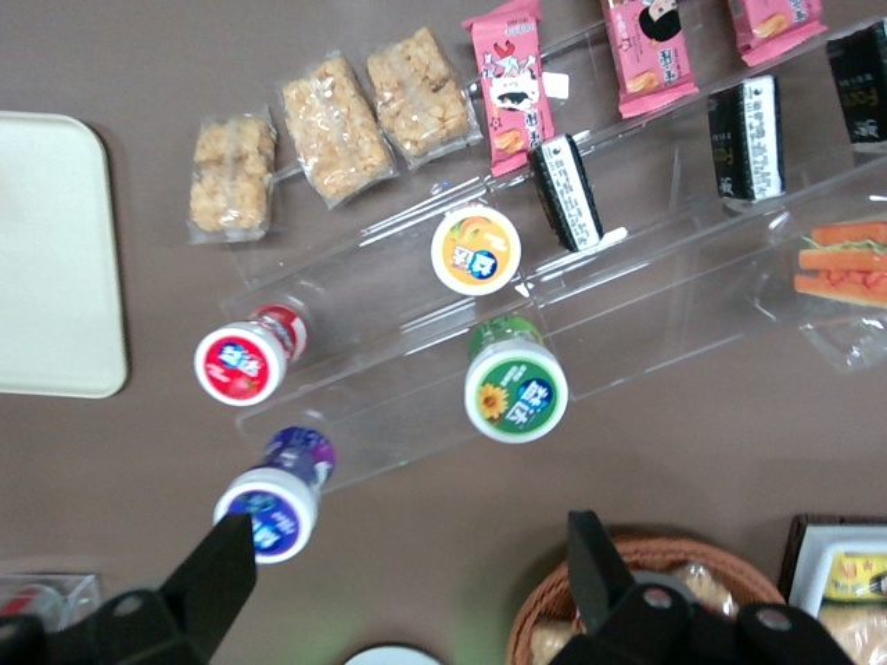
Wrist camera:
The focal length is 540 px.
The physical width of the lid at (476, 245) comes out to 5.4 cm.
The camera sees the lid at (476, 245) at a depth of 32.5 cm.
